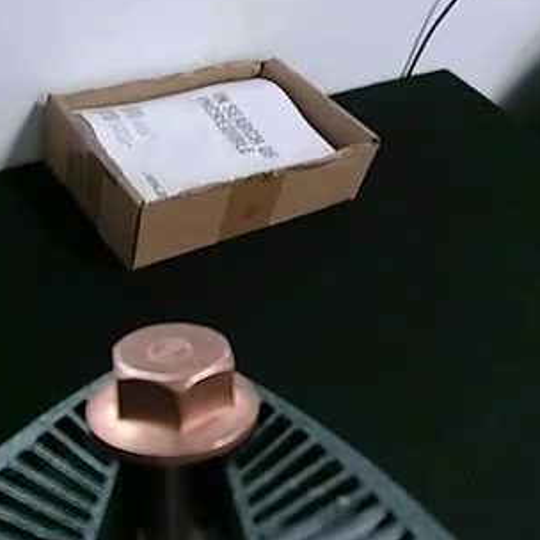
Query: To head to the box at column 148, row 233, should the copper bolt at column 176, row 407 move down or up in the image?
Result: up
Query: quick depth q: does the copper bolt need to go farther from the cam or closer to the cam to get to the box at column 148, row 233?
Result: farther
